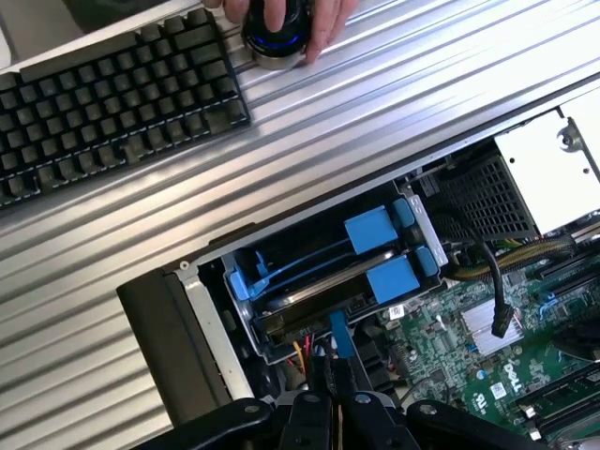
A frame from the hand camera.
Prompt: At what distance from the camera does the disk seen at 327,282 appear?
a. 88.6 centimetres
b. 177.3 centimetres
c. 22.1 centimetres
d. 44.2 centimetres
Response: c.

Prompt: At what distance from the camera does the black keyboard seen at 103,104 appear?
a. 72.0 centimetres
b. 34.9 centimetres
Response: b.

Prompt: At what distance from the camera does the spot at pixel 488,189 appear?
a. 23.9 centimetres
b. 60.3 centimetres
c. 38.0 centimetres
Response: a.

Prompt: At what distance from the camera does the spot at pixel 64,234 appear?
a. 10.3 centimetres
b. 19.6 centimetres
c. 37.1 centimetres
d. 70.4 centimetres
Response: c.

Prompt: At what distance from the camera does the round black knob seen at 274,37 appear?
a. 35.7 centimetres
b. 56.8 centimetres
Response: a.

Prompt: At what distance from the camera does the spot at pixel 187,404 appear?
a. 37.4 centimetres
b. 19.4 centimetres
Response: b.

